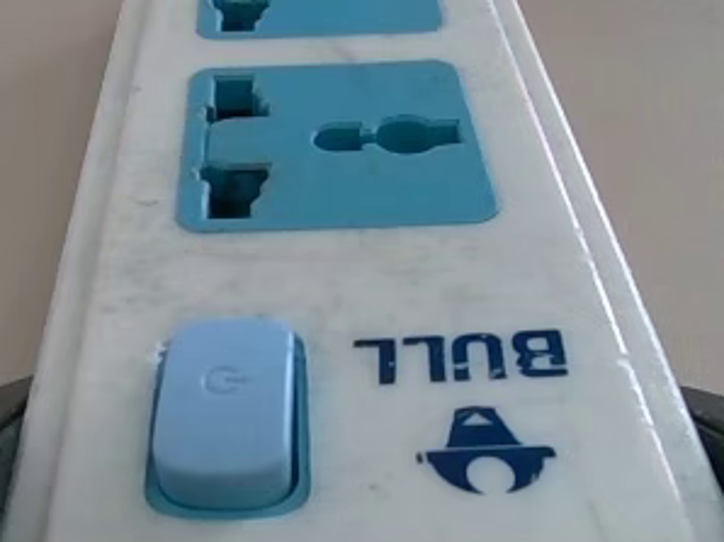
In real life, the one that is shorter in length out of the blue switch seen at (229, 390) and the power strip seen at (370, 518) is the blue switch.
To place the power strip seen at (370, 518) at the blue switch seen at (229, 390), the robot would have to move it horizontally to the left in the image.
